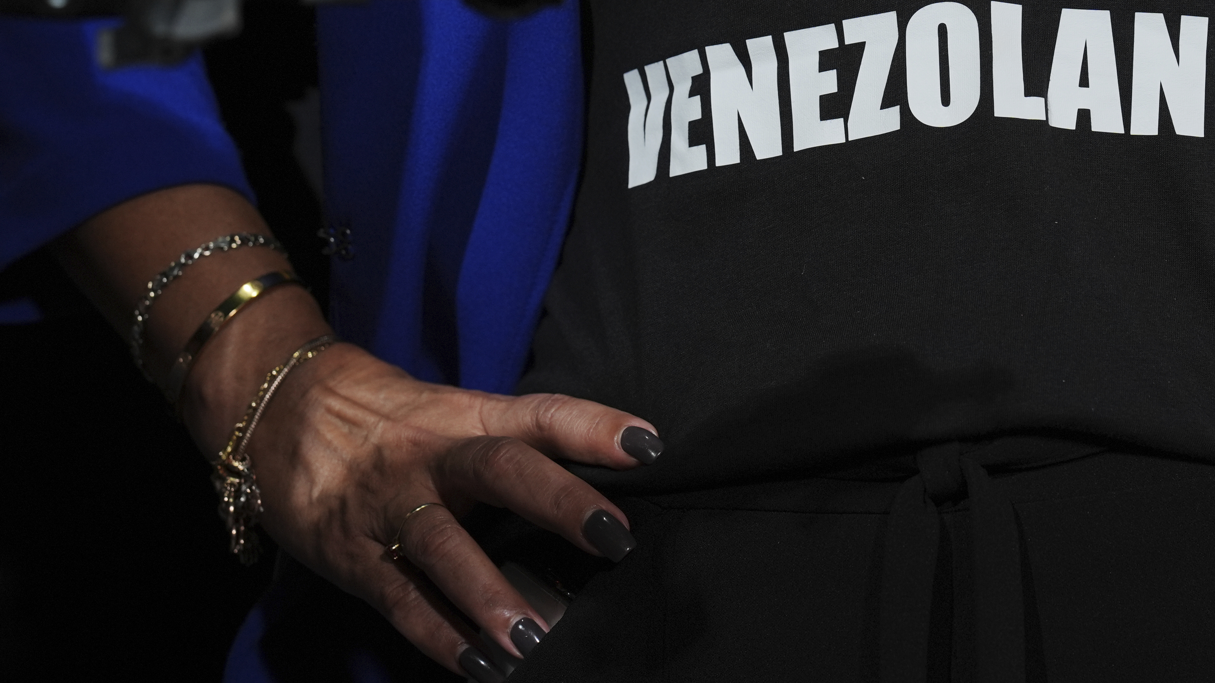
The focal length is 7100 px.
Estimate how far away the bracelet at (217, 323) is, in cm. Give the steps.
Edge pixels: (165, 394), (291, 272)
Actual span ≈ 6.2 cm
Span in pixels = √((291 − 165)² + (394 − 272)²) = 175 px
Distance from the camera = focal length × actual span ÷ span in pixels = 7100 × 6.2 ÷ 175 = 251.5 cm
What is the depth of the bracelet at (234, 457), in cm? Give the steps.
Edge pixels: (325, 334), (244, 564)
Actual span ≈ 8.5 cm
Span in pixels = √((325 − 244)² + (564 − 334)²) = 244 px
Distance from the camera = focal length × actual span ÷ span in pixels = 7100 × 8.5 ÷ 244 = 247.3 cm
